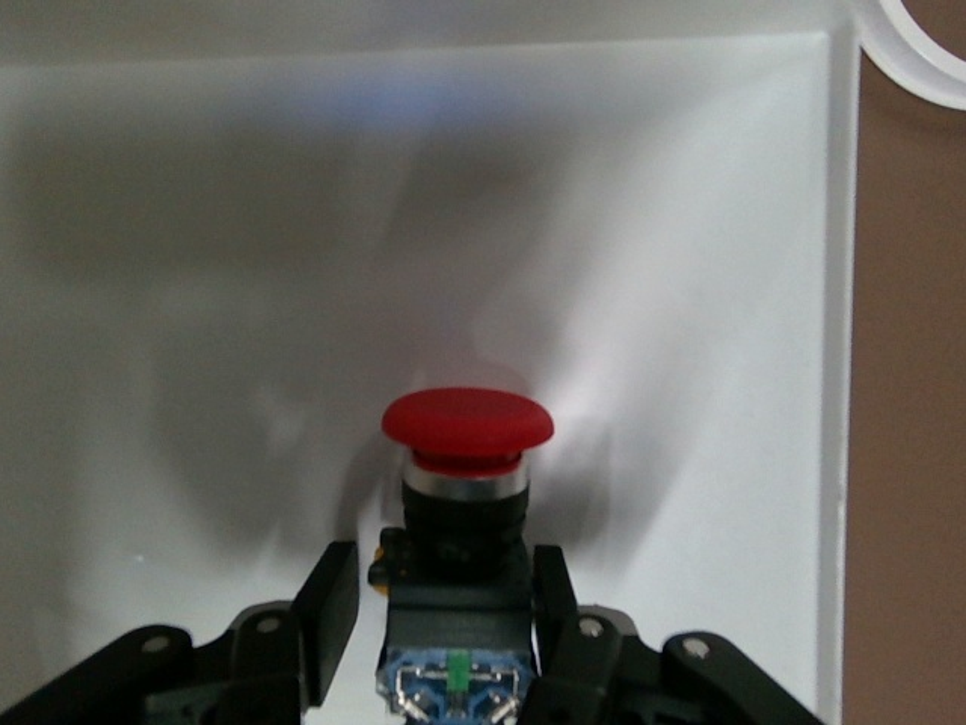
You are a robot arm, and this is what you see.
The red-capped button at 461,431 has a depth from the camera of 0.13 m.
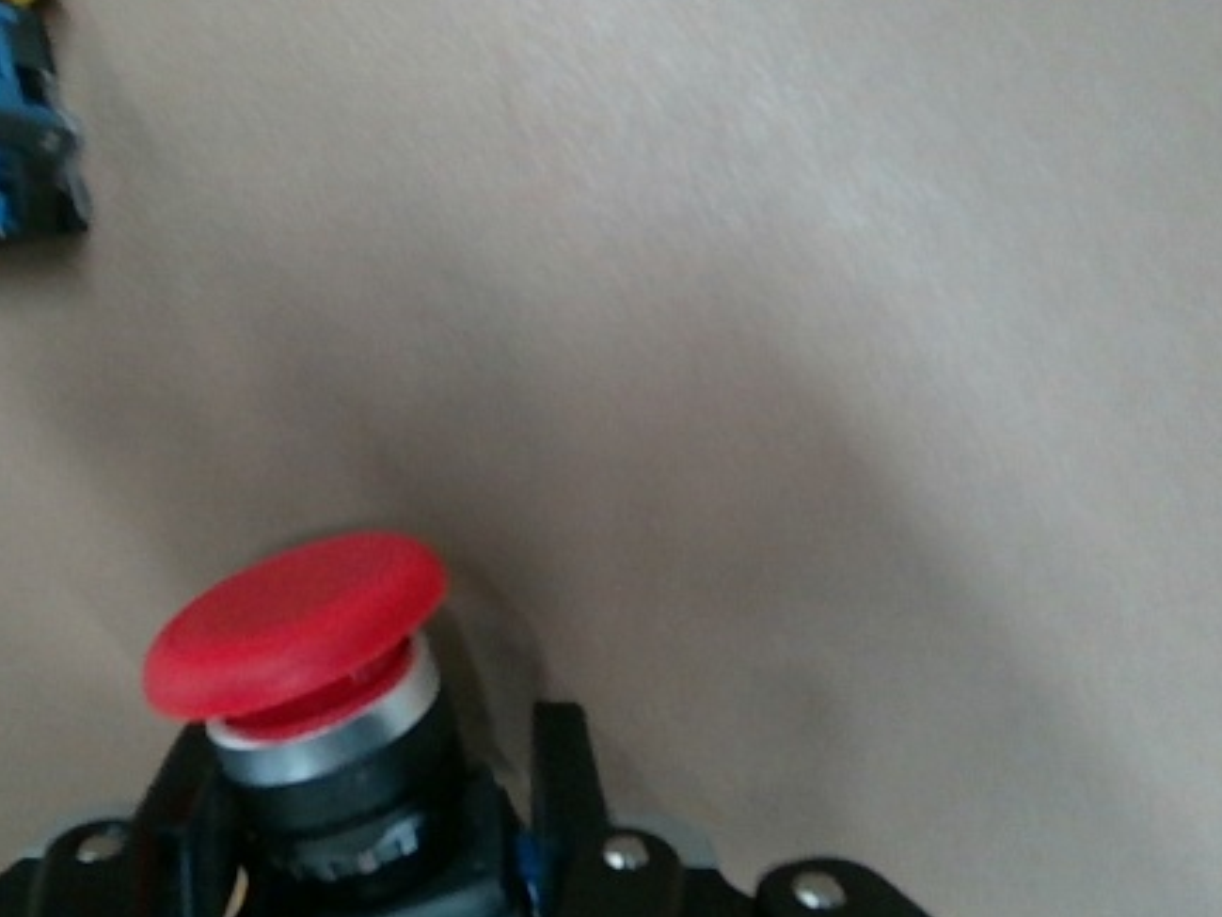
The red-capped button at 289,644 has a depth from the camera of 0.13 m.
